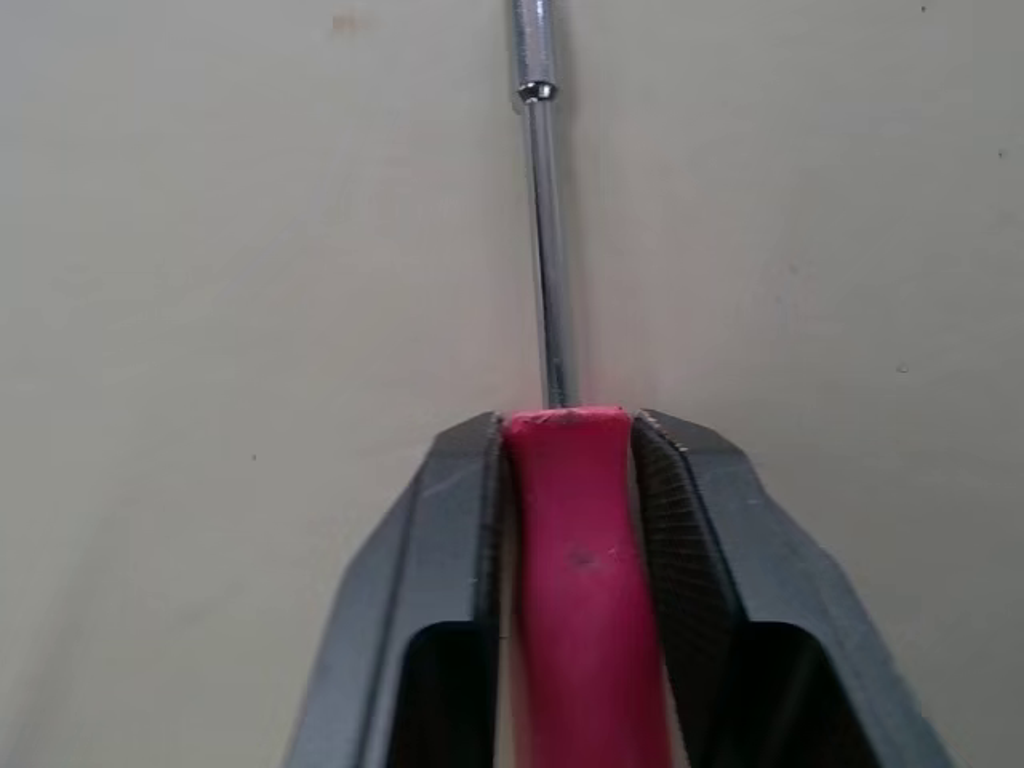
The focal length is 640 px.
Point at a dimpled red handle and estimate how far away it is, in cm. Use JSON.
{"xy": [592, 655], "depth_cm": 8.4}
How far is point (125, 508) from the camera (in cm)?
10.2
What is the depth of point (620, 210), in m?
0.11
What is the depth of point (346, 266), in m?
0.11
